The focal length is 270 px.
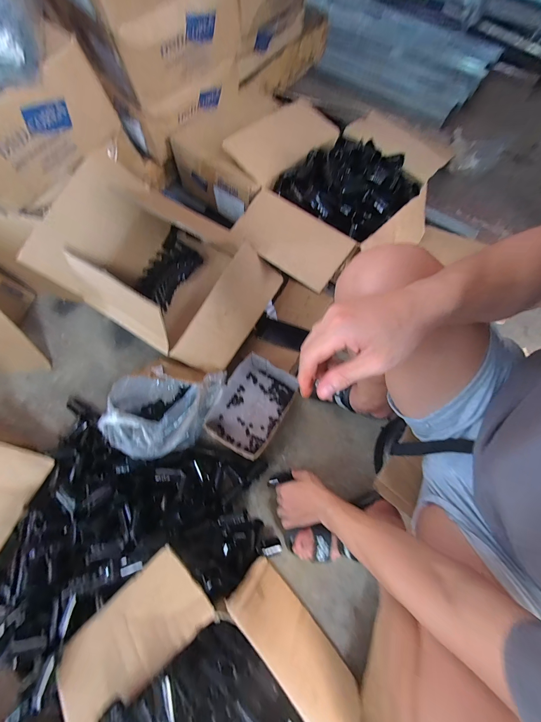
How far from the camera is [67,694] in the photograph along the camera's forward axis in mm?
432

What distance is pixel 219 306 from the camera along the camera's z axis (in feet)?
2.130

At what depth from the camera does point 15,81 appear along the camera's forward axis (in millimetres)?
455

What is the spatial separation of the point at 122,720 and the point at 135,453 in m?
0.377

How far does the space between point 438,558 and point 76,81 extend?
999mm

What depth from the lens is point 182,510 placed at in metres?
0.591

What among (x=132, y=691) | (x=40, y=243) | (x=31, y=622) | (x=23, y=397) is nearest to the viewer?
(x=132, y=691)

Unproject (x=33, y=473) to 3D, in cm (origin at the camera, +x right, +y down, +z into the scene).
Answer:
(-51.0, 24.1, 59.0)

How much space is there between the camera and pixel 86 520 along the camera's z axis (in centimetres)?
52.6

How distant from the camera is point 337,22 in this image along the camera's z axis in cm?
132.0

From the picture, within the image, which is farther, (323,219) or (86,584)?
(323,219)

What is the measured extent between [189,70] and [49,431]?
3.116ft

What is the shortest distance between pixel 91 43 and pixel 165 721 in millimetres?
1277

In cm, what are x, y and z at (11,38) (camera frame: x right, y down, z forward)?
(-39.9, -49.6, 42.2)

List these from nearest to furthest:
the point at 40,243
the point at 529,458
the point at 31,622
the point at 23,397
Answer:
the point at 529,458
the point at 31,622
the point at 40,243
the point at 23,397

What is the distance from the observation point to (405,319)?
24.5 centimetres

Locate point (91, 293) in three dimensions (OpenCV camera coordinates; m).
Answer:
(-0.416, -0.157, 0.637)

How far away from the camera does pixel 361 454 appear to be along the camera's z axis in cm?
67.6

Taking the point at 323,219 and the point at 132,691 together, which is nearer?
the point at 132,691

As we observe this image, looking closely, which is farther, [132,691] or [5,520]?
[5,520]

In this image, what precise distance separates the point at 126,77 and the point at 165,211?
271 mm

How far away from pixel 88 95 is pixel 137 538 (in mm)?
885

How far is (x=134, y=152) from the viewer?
70.5cm
